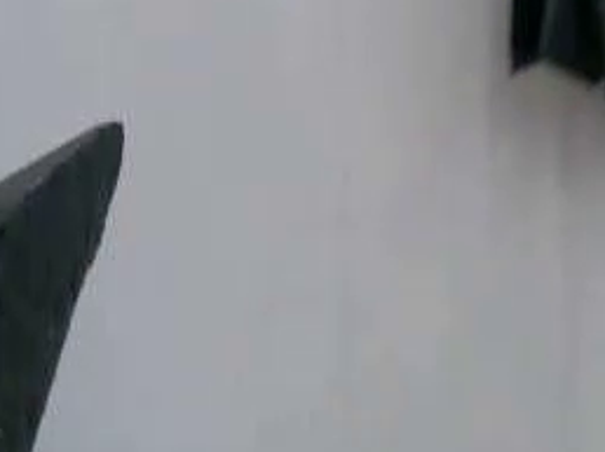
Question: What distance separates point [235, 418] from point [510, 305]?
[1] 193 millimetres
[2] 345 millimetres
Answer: [1] 193 millimetres

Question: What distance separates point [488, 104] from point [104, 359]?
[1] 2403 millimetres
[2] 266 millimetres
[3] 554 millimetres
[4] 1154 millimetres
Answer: [2] 266 millimetres

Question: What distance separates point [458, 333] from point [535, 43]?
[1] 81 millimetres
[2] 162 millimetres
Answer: [2] 162 millimetres

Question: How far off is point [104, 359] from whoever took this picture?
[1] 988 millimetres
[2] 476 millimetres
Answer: [2] 476 millimetres

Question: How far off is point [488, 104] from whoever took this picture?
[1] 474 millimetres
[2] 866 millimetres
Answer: [1] 474 millimetres

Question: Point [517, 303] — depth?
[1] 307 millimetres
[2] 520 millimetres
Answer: [2] 520 millimetres

